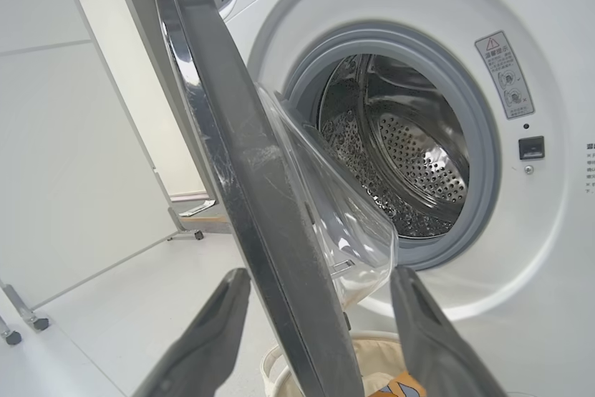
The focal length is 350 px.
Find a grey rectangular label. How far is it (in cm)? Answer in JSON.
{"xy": [496, 51], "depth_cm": 33.5}
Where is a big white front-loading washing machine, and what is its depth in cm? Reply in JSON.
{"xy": [474, 72], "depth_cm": 35.7}
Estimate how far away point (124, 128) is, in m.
1.963
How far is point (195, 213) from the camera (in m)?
2.384
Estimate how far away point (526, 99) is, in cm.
33.9
